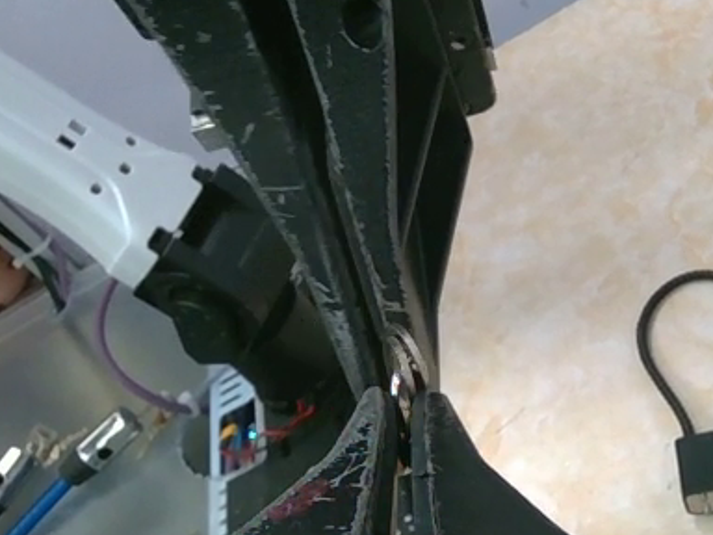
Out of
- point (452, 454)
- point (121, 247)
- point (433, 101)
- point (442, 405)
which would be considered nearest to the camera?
point (452, 454)

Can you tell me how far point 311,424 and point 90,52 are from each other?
38.6 centimetres

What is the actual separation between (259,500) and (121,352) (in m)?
0.247

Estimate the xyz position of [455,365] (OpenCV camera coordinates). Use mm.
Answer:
(60, 58, 474)

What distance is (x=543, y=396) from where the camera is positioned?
425 mm

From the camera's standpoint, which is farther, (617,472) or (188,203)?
(188,203)

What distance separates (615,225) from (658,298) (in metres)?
0.071

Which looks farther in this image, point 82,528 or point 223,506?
point 82,528

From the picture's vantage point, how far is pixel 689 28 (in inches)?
22.19

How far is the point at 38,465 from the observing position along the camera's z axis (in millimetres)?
615

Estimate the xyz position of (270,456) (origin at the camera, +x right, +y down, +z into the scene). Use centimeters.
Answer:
(-5.2, 11.5, 49.3)

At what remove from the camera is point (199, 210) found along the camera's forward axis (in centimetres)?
43.7

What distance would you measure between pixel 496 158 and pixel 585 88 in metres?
0.084

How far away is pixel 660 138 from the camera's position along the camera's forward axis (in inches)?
19.87

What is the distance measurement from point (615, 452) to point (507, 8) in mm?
463

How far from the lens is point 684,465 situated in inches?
13.20

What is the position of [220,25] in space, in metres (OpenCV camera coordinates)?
(-0.023, -0.041, 0.142)

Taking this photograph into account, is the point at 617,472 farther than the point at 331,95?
Yes

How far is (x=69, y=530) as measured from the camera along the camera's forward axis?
0.555 metres

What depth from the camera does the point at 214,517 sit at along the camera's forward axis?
1.613ft

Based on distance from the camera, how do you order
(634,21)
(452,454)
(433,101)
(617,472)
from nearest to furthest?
(452,454)
(433,101)
(617,472)
(634,21)

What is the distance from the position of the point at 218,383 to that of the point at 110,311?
0.206 meters

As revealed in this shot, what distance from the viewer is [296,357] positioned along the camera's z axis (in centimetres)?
48.6
